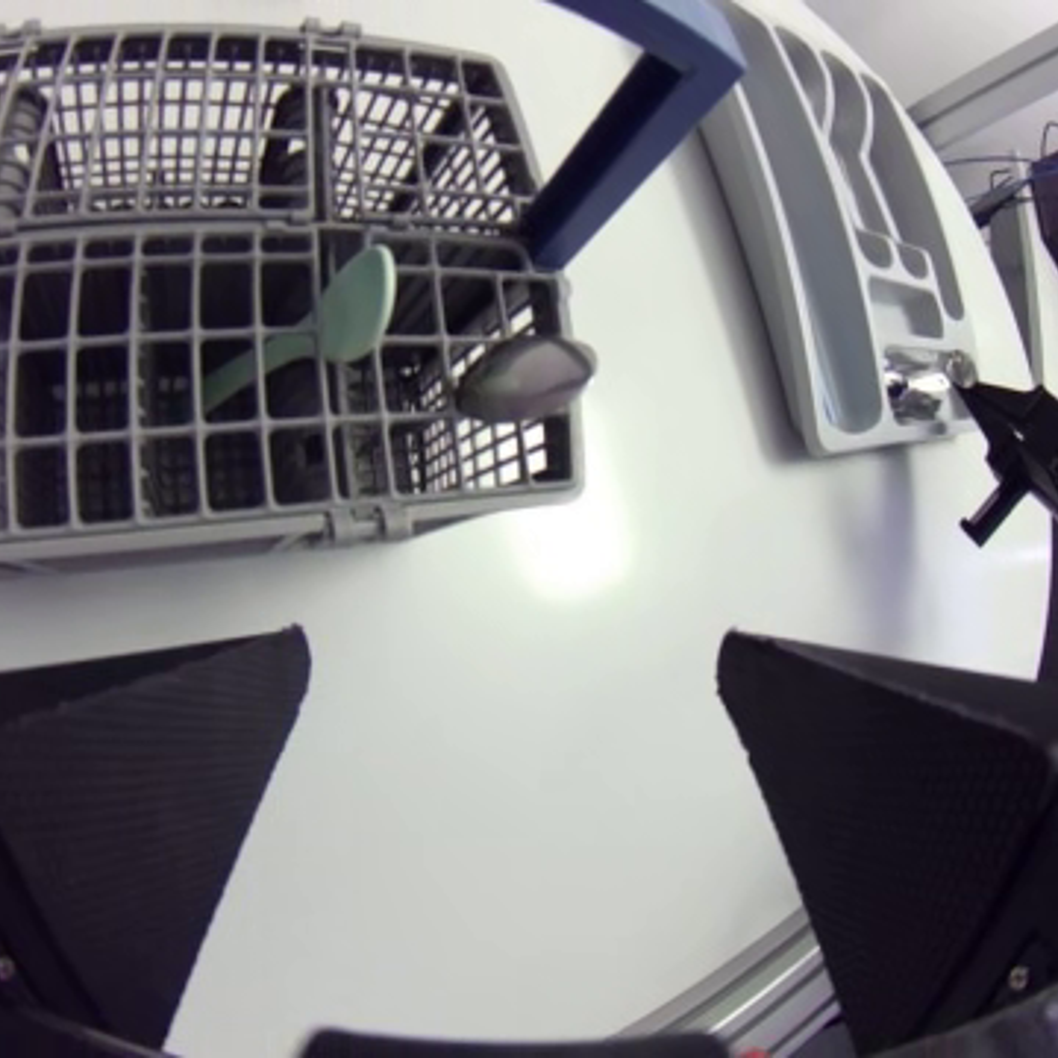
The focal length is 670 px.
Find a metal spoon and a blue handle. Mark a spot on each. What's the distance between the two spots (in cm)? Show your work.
Metal spoon: at (533, 365), depth ≈ 15.1 cm
Blue handle: at (615, 148), depth ≈ 14.0 cm
Difference across the image ≈ 5.5 cm
Depth difference = 15.1 - 14.0 = 1.1 cm
Straight-line distance = √(difference across the image² + depth difference²) = √(5.5² + 1.1²) = 5.6 cm
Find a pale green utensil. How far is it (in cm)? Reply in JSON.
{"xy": [360, 304], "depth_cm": 13.7}
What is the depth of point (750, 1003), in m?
0.261
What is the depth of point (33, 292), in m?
0.120
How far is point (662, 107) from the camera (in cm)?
12.3
